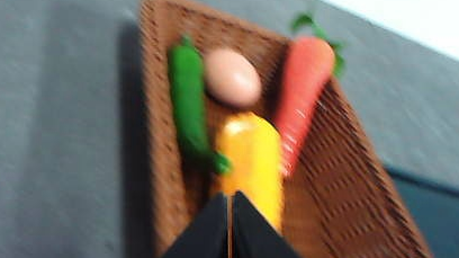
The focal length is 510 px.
Prompt: How much more must the gripper move forward for its fingers to be level with the corn at [251, 163]?
Response: 186mm forward.

Prompt: The green vegetable at [189, 104]: how far in front of the fingers, along the direction the hand points?
Response: About 245mm along the axis.

Prompt: How far apart sideways are the gripper tips and the green vegetable at [189, 104], and in what direction?
Response: 31mm left, more or less.

Prompt: what is distance of the basket at [357, 241] to the camera
Response: Estimated at 370mm.

Prompt: Sideways move to line up with the carrot at [302, 83], please.
Response: Approximately 61mm right.

Prompt: Is it a move to the right to line the TCP up with the basket at [357, 241]? Write 1 for yes and 0 for no.
Response: 1

Prompt: Estimate the distance from the fingertips to the pinkish egg at [233, 76].
Response: Looks like 305mm.

Prompt: How far does the TCP still need to travel forward to reach the level of the carrot at [302, 83]?
Response: Close to 306mm.

